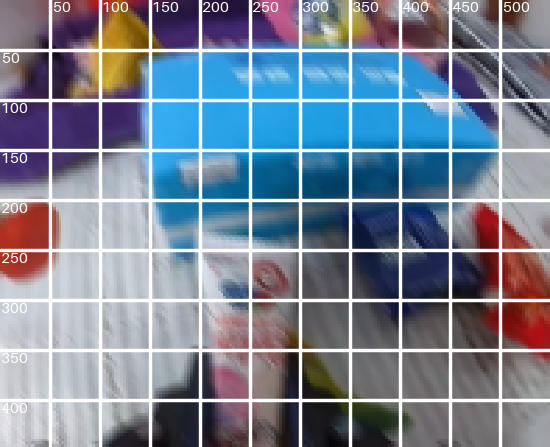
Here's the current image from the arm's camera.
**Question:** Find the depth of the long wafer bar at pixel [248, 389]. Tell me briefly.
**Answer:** About 9.3 cm from the camera.

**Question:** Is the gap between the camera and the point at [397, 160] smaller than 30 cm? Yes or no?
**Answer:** yes

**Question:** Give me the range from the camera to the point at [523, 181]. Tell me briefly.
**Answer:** Roughly 21.7 cm.

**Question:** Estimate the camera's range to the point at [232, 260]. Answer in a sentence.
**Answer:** It's 12.6 cm away.

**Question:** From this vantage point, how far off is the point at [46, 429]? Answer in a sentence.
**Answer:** I'd say 9.5 cm.

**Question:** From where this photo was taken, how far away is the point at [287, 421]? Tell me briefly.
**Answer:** 8.8 cm or so.

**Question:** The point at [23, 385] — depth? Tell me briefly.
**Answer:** Approximately 10.4 cm.

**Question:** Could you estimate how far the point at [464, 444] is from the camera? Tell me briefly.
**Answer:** About 10.4 cm from the camera.

